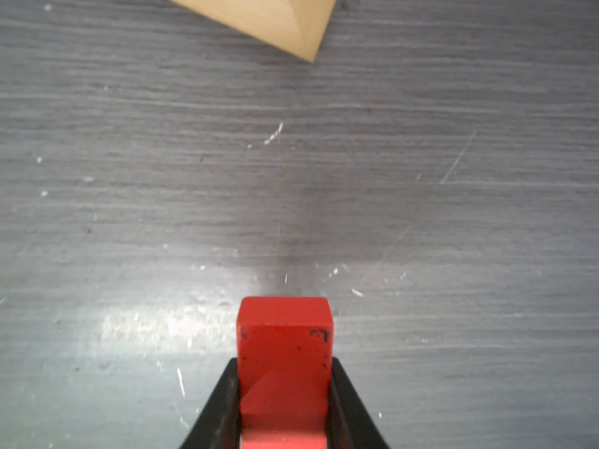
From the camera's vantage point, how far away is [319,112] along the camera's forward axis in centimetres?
11.8

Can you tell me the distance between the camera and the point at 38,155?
109 millimetres

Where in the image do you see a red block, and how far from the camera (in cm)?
(285,341), 8.0 cm

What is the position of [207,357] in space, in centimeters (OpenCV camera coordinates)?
(-5.1, 6.9, 13.6)

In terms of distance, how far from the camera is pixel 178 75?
0.357 feet

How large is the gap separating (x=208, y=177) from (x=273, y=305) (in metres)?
0.066

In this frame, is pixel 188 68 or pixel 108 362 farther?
pixel 108 362

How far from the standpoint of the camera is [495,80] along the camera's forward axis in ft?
0.408

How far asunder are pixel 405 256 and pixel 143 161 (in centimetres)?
13.8

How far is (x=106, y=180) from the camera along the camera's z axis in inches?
4.48

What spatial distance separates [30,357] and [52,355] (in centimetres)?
1.2

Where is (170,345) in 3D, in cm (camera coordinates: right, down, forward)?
(-7.0, 6.1, 13.3)

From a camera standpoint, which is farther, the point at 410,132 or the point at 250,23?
the point at 410,132

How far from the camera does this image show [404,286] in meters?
0.140

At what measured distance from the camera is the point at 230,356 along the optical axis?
0.137 metres

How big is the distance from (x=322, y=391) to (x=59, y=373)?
0.149 meters

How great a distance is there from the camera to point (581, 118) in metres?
0.132

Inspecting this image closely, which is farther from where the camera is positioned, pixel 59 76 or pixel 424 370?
pixel 424 370
